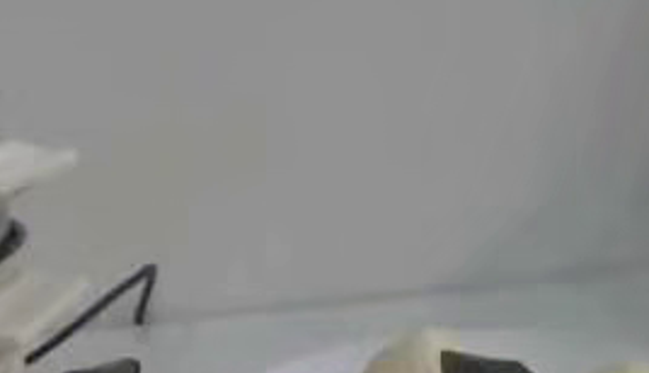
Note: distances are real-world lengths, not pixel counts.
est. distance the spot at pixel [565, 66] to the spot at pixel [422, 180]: 6.4 in
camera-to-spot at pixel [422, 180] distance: 28.5 in
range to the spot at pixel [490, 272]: 29.4 in
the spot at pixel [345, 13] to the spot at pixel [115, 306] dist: 12.8 in
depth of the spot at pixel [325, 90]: 27.5 in
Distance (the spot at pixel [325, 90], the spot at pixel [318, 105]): 0.6 in
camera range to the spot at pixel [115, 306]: 27.4 in
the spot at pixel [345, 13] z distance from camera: 27.2 in
